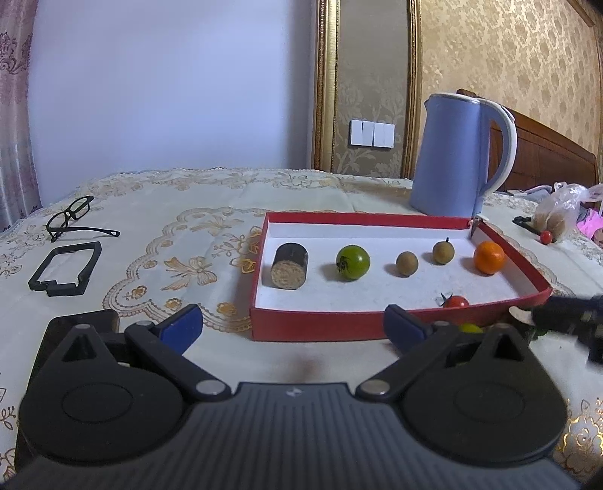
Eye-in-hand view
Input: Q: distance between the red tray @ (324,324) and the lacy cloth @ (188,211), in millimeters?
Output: Roughly 345 millimeters in a straight line.
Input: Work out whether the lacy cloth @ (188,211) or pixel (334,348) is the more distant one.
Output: That would be the lacy cloth @ (188,211).
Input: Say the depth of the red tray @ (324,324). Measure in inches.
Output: I'd say 7.8 inches.
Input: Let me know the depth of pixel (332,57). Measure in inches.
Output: It's 31.3 inches away.
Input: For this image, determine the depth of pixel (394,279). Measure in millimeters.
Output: Close to 287 millimeters.
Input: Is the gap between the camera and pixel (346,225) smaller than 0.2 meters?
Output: no
